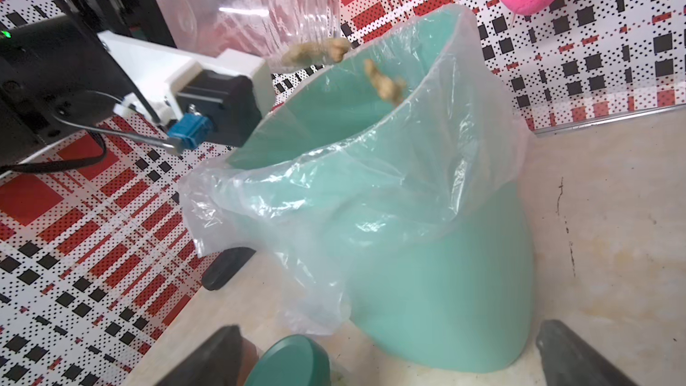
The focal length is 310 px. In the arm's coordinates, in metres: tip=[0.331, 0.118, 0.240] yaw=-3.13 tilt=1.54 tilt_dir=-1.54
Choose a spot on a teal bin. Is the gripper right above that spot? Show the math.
Teal bin: at (444, 284)
Spot straight below the gripper: below the picture
Error right in the picture ≈ 0.001 m
Error up in the picture ≈ 0.092 m
Picture right, in the arm's axes = (cos(yaw), sin(yaw)) = (cos(-3.13), sin(-3.13)) = (-1.000, -0.012)
Picture up, in the arm's axes = (-sin(yaw), cos(yaw)) = (0.012, -1.000)
Move = error right × picture right + error up × picture up = 0.001 × (-1.000, -0.012) + 0.092 × (0.012, -1.000) = (0.000, -0.092) m
Goal = tip + move = (0.331, 0.118) + (0.000, -0.092) = (0.331, 0.026) m
Distance to move = √(0.000² + (-0.092)²) = 0.092 m
Lined up (within 0.02 m)? 0.092 ≥ 0.02, so no
